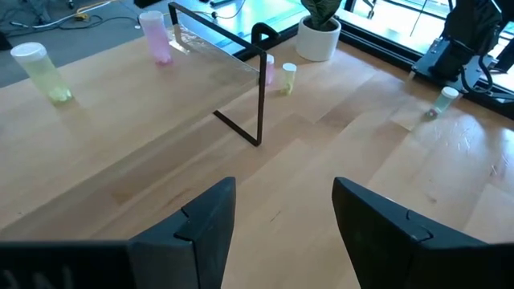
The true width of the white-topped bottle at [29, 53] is 3 centimetres.
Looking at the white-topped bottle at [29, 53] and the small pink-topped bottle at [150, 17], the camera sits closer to the white-topped bottle.
